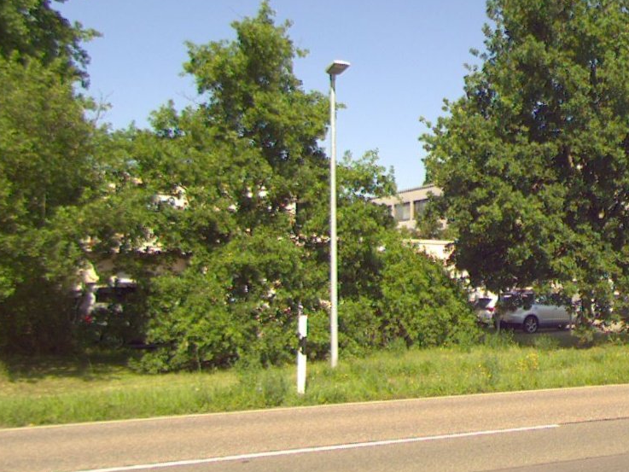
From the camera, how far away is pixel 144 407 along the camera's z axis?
10.5m

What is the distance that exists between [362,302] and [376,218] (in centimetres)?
328

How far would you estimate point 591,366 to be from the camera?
12.6m

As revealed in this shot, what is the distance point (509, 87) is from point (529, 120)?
1.12 meters

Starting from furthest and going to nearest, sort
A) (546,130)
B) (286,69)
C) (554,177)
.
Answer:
1. (546,130)
2. (286,69)
3. (554,177)

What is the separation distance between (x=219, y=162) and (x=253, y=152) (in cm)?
107

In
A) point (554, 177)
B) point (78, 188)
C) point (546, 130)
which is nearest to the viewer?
point (78, 188)

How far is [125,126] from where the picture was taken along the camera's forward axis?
23208 millimetres

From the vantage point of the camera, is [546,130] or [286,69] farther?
[546,130]

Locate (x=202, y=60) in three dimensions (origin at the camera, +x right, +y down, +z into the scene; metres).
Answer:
(-2.50, -3.94, 20.89)

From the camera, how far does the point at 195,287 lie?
19.8 meters

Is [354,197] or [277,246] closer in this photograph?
[277,246]

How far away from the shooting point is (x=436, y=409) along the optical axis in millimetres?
9459

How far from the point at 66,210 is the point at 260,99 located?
5.86 m

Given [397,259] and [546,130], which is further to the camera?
[546,130]

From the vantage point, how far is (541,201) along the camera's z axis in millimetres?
20883

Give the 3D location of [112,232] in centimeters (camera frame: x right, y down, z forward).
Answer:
(-455, -6, 2115)

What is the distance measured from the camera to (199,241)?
20923mm

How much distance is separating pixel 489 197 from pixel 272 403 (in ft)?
39.2

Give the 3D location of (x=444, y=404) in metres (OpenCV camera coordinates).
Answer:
(1.51, 1.91, 9.78)

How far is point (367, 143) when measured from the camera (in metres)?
23.0

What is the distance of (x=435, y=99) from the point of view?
80.6 feet

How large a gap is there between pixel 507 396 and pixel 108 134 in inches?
542
